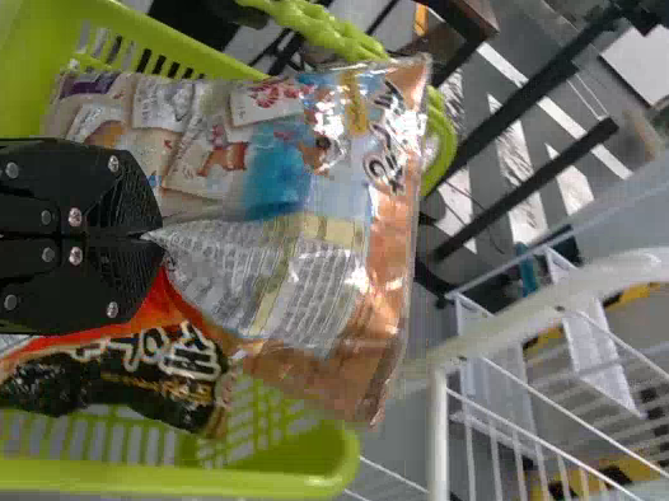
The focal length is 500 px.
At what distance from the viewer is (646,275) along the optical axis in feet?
0.872

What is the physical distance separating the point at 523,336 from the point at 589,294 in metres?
0.050

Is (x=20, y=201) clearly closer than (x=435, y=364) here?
Yes

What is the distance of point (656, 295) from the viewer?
1739 mm

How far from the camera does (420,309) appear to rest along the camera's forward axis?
6.509ft

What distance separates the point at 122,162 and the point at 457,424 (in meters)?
1.823

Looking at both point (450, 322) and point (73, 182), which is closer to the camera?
point (73, 182)

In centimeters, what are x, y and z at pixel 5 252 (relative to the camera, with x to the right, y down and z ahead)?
(-7.3, 0.0, 11.0)

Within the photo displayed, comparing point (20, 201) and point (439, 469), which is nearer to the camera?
point (20, 201)

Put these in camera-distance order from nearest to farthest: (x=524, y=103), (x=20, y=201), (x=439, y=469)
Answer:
(x=20, y=201) → (x=439, y=469) → (x=524, y=103)

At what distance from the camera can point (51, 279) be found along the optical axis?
0.123m

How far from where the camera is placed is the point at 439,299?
209.1 cm

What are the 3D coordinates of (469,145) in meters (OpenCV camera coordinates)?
(0.545, -0.425, 2.011)

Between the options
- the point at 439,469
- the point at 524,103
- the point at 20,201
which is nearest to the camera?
the point at 20,201

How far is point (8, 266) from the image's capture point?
11.0 cm

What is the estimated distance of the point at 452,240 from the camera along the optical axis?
2149 millimetres

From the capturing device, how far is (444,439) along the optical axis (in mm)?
317

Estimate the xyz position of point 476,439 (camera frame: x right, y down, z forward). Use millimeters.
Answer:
(501, 670, 1795)

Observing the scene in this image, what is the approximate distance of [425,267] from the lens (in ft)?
6.876

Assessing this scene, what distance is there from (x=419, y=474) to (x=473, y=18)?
1307 millimetres

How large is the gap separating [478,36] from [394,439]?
1191mm

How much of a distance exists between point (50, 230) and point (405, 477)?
1601 millimetres

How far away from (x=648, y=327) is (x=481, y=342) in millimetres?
1702
